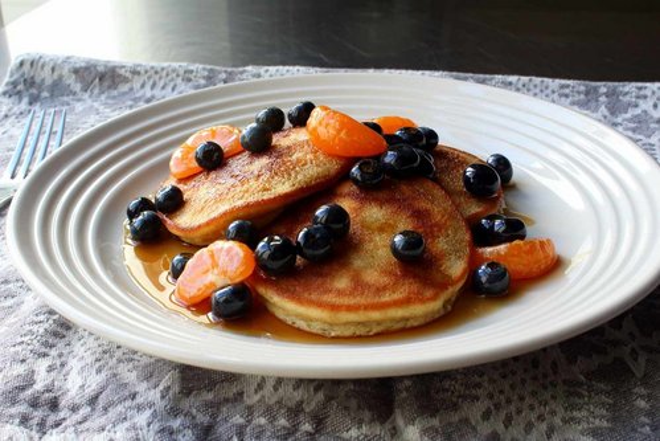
Query: Let me know whether the pancake located at (x=371, y=261) exceeds 10 cm in width. Return a boolean.
Result: false
Query: To grasp the orange segment located at (x=519, y=257), what opening width is needed?
Result: around 1.5 cm
Query: Depth reading at the orange segment located at (x=519, y=257)?
Result: around 45.0 cm
